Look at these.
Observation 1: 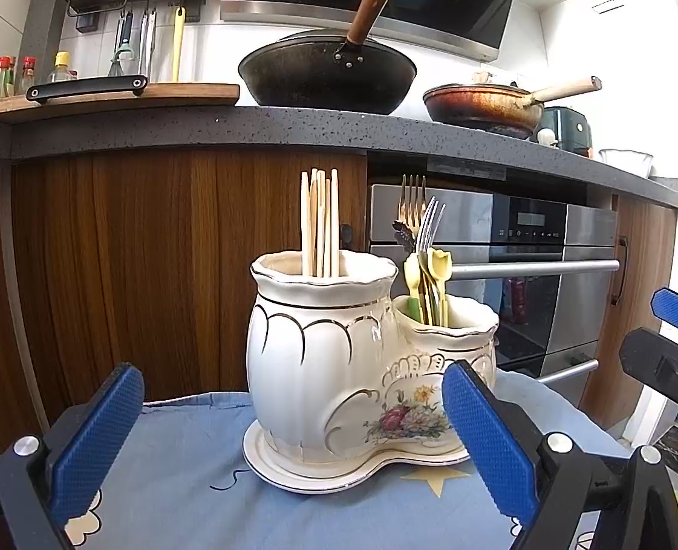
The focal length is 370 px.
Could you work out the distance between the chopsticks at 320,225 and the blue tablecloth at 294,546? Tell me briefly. Just about 20.6 centimeters.
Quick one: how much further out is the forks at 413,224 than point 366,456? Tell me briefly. Roughly 7.6 centimeters farther from the camera.
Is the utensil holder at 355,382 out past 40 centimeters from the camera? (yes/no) No.
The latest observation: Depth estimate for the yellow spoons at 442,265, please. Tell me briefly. Somewhere near 29.0 centimeters.
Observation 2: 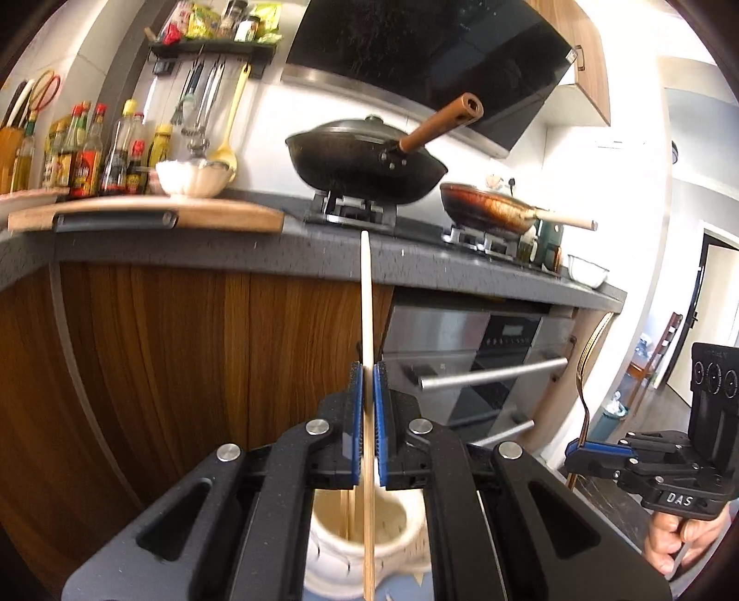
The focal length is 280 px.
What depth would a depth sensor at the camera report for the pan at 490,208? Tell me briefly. Estimated at 66.5 centimeters.
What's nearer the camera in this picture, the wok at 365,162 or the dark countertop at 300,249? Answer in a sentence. It looks like the dark countertop is nearer.
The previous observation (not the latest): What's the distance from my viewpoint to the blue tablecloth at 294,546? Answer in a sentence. It's about 17.2 centimeters away.
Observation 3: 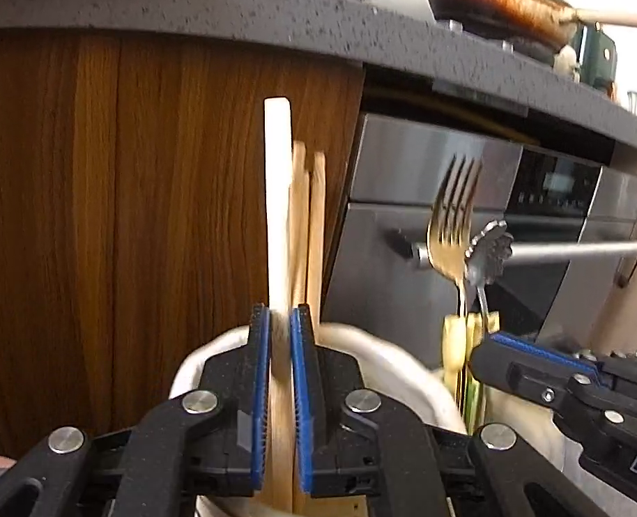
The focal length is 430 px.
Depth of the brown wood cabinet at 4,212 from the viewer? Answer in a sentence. The depth is 25.5 centimeters.
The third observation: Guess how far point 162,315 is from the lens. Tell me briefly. Roughly 34.5 centimeters from the viewpoint.
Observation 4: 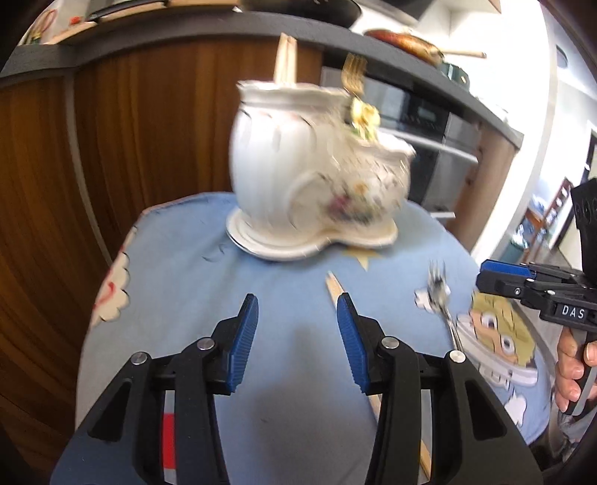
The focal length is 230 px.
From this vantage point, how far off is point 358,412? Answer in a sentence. It's 11.0 centimeters away.
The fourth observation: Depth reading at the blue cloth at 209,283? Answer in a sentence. The depth is 17.6 centimeters.
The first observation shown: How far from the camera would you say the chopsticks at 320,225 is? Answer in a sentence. It's roughly 25.1 centimeters from the lens.
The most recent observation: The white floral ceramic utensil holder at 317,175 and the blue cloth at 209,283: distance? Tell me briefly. Close to 11.9 centimeters.
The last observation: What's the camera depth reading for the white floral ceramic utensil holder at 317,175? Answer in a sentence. It's about 15.5 centimeters away.
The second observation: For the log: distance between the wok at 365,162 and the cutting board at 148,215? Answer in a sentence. It comes to 37.7 centimeters.
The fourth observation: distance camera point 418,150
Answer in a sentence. I'd say 49.6 centimeters.
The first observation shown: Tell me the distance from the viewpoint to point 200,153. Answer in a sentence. Point 200,153 sits about 39.2 centimeters away.
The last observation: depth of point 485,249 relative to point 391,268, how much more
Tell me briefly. By about 67.4 centimeters.
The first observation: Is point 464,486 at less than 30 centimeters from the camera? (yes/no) Yes.
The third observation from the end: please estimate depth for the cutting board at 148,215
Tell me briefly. 16.2 centimeters or so.
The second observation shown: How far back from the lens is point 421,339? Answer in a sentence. The depth is 43.3 centimeters.
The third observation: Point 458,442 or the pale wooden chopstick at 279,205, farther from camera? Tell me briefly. the pale wooden chopstick at 279,205
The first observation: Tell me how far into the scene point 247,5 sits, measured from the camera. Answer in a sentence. It's about 77.7 centimeters away.
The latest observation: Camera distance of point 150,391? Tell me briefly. Somewhere near 5.3 centimeters.
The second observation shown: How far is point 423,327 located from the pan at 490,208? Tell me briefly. ~44.2 centimeters
